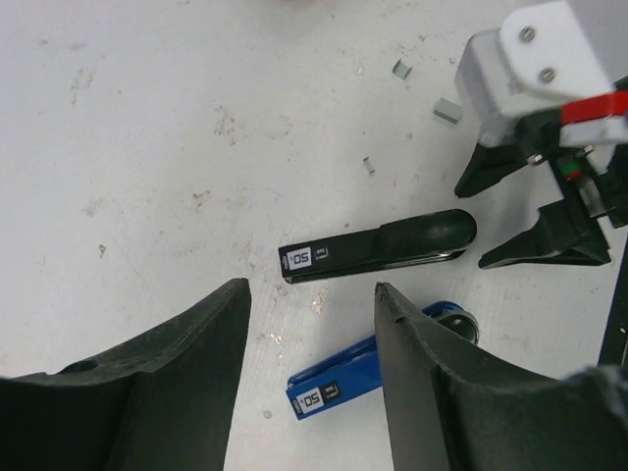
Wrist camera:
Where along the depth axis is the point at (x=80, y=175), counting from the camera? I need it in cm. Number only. 38.1
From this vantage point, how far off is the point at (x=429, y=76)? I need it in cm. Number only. 36.8
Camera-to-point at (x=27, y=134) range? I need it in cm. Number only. 39.0
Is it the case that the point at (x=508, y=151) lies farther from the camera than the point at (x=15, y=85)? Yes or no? no
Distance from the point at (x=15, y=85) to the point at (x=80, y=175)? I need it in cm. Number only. 11.1
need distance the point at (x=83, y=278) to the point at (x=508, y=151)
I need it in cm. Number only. 35.1
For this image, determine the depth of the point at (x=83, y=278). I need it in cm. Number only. 36.9
